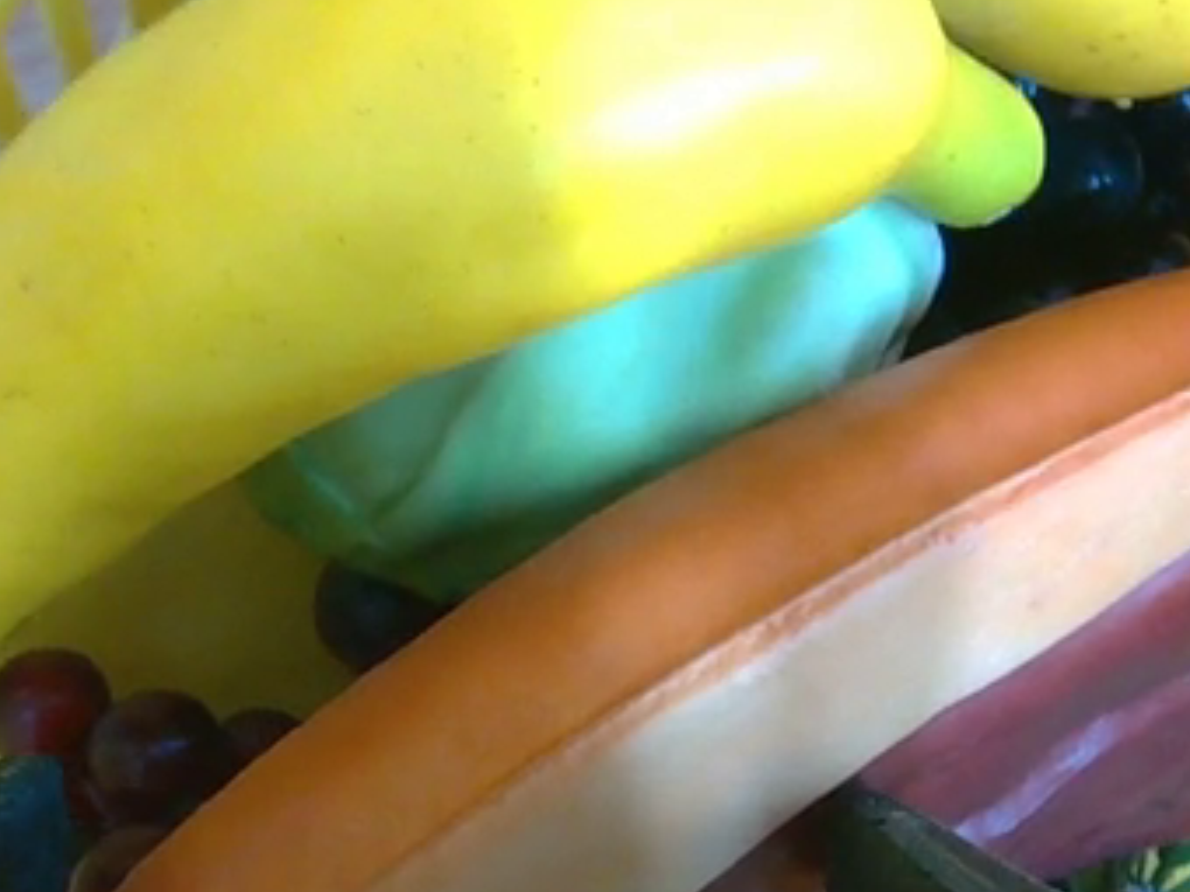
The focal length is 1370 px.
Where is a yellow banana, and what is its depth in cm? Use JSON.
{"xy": [362, 197], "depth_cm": 10.5}
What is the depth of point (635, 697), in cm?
11.7
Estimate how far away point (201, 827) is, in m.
0.127
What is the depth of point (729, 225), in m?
0.111
